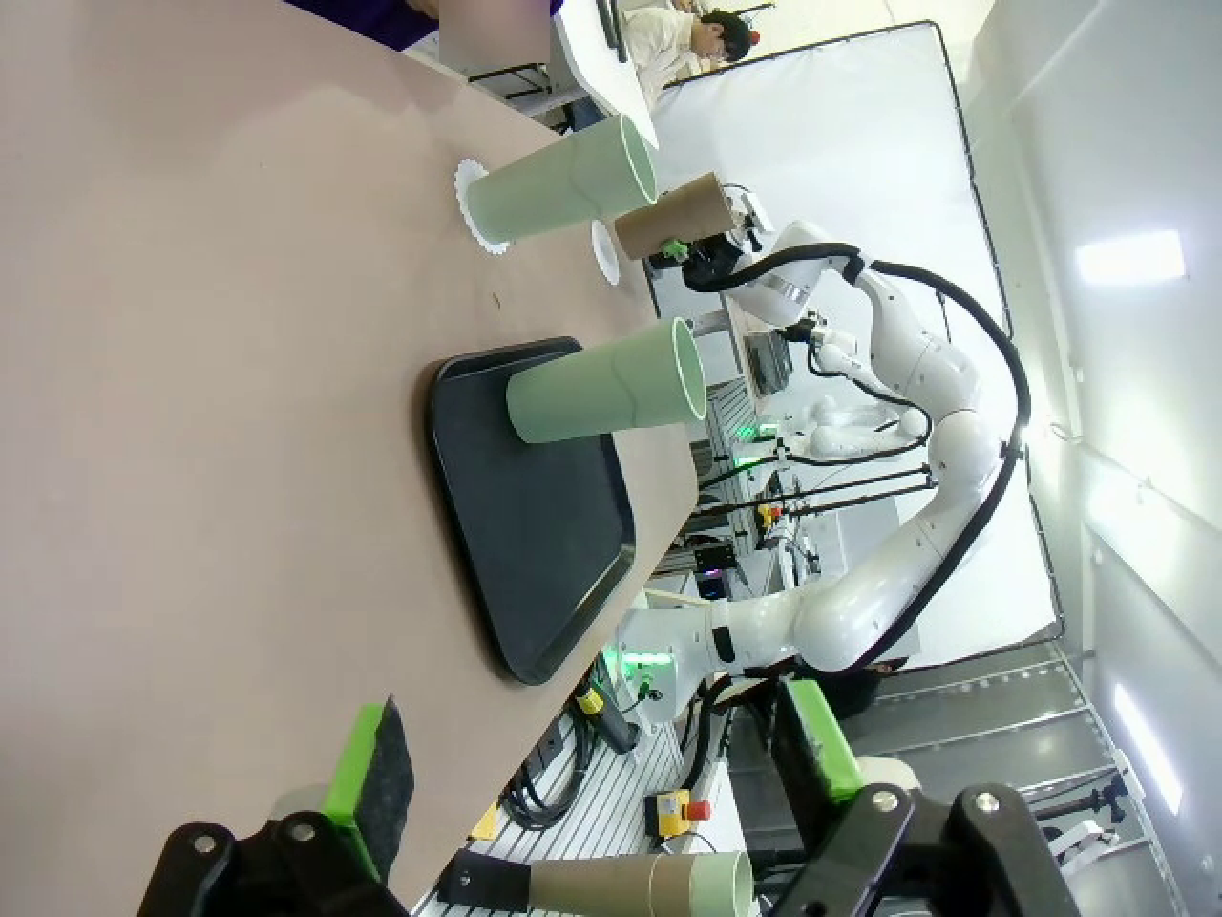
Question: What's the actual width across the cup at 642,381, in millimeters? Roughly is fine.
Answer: 70 millimetres

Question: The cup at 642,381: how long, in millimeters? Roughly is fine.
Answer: 169 millimetres

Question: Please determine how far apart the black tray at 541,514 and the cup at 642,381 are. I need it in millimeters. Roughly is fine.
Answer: 159 millimetres

